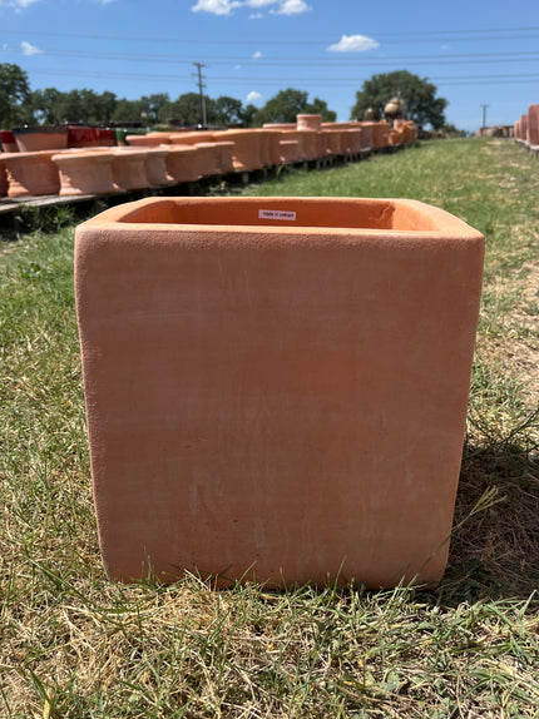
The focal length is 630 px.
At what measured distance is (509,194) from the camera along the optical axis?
29.2ft

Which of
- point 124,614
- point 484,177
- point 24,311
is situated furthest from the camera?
point 484,177

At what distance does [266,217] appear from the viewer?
215cm

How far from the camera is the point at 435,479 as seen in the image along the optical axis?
4.96ft

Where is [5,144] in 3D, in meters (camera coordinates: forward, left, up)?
(9.35, 3.80, 3.09)

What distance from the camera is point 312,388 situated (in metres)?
1.47

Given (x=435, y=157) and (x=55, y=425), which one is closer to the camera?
(x=55, y=425)

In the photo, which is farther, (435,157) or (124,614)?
(435,157)

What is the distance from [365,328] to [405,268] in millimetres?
158

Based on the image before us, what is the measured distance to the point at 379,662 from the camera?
1.41 metres

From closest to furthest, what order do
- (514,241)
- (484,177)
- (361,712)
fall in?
(361,712)
(514,241)
(484,177)

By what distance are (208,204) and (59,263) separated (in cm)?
278

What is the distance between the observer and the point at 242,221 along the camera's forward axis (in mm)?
2165

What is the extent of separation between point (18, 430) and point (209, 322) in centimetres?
133

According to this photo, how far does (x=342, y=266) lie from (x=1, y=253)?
462 cm

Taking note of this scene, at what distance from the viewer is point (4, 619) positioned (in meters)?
1.57

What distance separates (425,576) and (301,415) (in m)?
0.56

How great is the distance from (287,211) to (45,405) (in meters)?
1.31

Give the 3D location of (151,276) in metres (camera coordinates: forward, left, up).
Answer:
(1.41, 0.26, 0.18)

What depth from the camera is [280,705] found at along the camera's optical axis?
4.30ft

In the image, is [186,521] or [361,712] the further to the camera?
[186,521]

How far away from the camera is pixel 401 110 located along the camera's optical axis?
114ft

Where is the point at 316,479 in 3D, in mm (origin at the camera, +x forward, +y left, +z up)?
(1534, -115, -292)
